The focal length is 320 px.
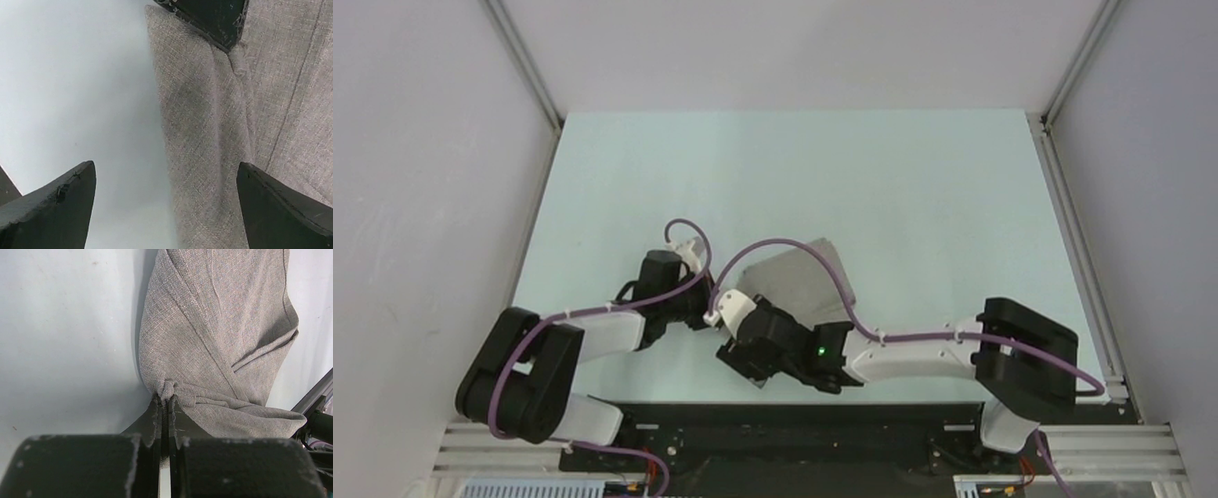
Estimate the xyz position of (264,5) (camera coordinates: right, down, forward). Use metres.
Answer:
(0.062, -0.076, 0.208)

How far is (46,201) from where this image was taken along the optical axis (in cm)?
9.8

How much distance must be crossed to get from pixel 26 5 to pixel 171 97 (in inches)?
4.10

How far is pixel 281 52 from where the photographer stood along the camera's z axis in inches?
8.29

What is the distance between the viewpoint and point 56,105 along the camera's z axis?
0.663 feet

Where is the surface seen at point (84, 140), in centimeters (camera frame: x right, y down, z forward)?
(-5.1, 1.0, 20.5)

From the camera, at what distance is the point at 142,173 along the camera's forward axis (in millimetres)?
211

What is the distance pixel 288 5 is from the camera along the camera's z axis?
0.210m

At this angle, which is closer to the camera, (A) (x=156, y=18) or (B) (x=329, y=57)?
(A) (x=156, y=18)

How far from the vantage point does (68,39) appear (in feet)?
0.664

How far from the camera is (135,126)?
20.9 centimetres

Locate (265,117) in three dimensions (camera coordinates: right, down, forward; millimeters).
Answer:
(64, -5, 213)

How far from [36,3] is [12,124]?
2.96 inches

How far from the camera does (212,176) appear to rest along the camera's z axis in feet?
0.648

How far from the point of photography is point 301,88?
20.9cm

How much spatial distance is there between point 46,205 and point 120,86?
122 mm

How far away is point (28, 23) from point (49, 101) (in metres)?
0.049

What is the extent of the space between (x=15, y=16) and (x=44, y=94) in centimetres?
5.0

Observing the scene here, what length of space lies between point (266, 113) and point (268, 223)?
0.118 metres
